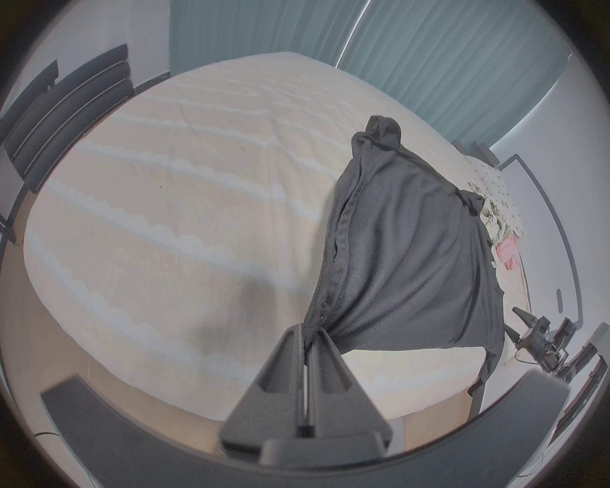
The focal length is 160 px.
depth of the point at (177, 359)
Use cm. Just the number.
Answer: 8.3
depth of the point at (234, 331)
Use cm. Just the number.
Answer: 10.5
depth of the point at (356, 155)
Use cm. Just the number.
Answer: 22.7
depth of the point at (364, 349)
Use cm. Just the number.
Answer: 12.6
